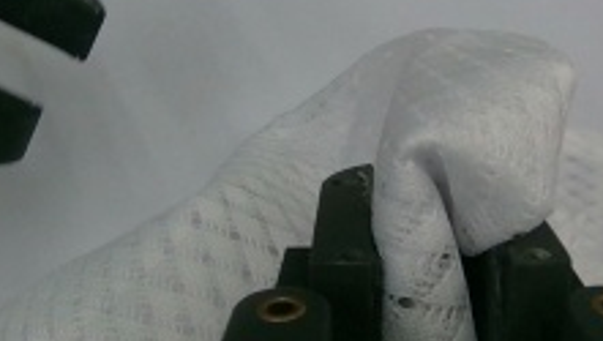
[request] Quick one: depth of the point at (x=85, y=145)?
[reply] 28 cm, roughly.
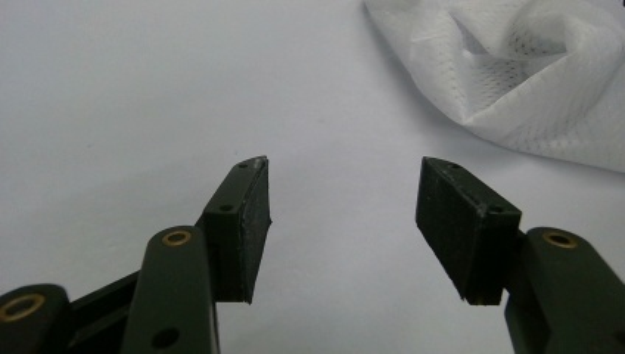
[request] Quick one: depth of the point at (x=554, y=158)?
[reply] 24 cm, roughly.
